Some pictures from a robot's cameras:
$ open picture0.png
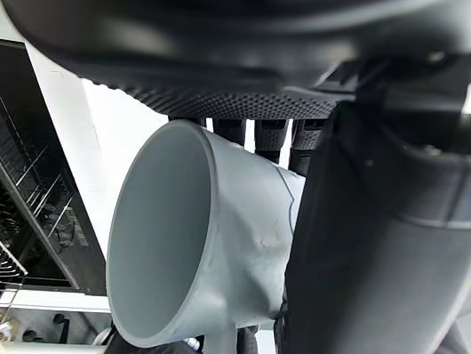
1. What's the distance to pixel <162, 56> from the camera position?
approx. 1.9 inches
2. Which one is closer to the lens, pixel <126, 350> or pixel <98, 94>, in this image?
pixel <126, 350>
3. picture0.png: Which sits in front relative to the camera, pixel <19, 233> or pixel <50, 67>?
pixel <50, 67>
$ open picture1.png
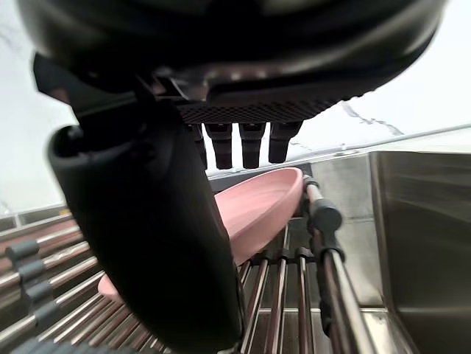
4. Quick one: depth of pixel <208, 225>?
approx. 2.5 inches
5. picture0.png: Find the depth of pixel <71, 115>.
approx. 10.3 inches
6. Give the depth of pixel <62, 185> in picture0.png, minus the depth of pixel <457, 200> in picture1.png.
10.0 inches
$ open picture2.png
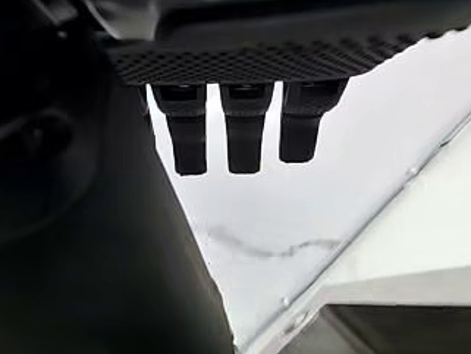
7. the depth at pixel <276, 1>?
approx. 2.1 inches
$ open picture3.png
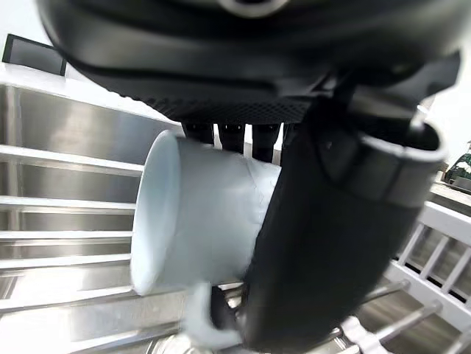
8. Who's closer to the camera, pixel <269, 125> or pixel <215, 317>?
pixel <215, 317>
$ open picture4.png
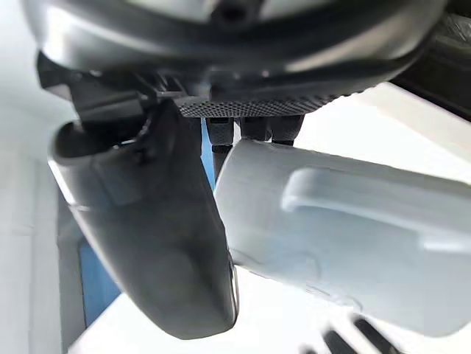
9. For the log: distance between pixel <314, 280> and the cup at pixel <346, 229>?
approx. 0.9 inches
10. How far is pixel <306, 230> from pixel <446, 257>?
approx. 1.8 inches
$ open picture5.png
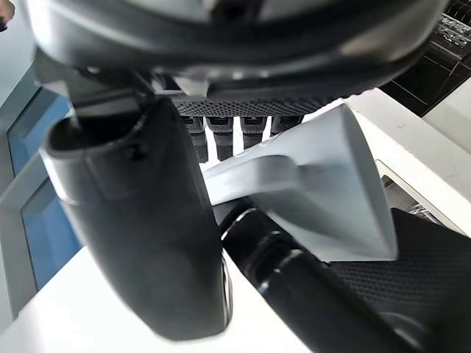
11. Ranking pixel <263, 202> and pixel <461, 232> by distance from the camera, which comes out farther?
pixel <461, 232>
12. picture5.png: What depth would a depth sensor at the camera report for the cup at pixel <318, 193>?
approx. 3.2 inches
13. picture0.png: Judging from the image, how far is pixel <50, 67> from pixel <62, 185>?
approx. 7.5 inches
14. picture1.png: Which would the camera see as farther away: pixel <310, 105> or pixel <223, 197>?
pixel <223, 197>
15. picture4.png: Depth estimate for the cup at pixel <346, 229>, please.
approx. 3.1 inches
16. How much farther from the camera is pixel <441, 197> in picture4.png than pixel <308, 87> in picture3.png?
0.9 inches
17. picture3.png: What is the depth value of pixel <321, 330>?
approx. 2.5 inches
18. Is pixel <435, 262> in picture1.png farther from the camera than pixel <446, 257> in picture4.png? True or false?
true
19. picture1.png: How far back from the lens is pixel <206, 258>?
approx. 2.5 inches
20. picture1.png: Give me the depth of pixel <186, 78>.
approx. 2.0 inches
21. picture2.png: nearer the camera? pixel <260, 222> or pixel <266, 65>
pixel <266, 65>
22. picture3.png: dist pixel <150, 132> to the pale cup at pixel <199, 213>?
approx. 8.1 inches
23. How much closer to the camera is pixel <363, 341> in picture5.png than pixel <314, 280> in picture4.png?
0.8 inches
